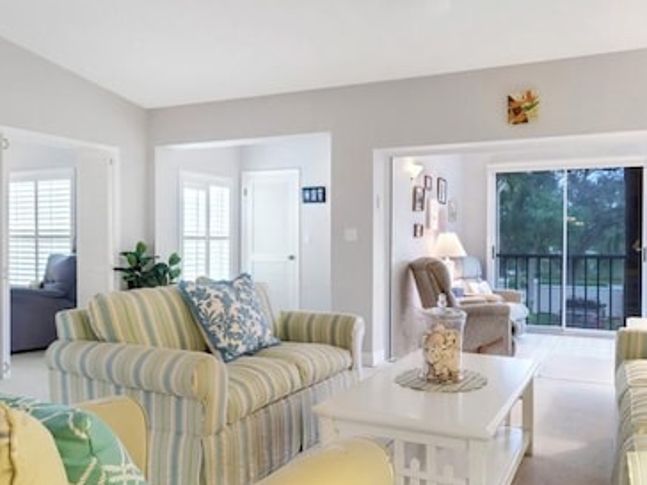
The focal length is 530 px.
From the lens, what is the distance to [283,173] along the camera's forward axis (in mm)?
6654

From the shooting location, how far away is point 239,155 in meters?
6.93

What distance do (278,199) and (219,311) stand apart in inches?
163

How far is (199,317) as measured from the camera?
8.79 ft

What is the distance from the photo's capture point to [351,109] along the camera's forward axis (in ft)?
15.5

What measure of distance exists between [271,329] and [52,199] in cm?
466

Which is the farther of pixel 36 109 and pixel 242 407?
pixel 36 109

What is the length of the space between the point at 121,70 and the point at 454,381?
4164 mm

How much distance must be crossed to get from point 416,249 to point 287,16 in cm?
255

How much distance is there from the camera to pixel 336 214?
4786 millimetres

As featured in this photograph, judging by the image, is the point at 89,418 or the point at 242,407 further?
the point at 242,407

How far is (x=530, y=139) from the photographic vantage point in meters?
3.92

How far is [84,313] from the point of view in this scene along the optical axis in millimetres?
2552

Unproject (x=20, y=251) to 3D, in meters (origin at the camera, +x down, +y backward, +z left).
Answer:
(0.13, -6.91, 3.55)

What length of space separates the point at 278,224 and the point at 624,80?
4234mm

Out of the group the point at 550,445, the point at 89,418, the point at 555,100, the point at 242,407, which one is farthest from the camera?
the point at 555,100

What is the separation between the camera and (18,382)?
443 centimetres

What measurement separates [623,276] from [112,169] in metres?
5.63

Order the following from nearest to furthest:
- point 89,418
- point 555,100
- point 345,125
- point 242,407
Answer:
point 89,418 → point 242,407 → point 555,100 → point 345,125

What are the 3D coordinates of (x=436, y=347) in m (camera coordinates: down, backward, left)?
(0.45, -2.19, -0.49)

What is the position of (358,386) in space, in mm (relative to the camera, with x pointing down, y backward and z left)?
(597, -2159, -151)

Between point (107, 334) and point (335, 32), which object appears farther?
point (335, 32)

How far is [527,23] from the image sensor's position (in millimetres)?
3440
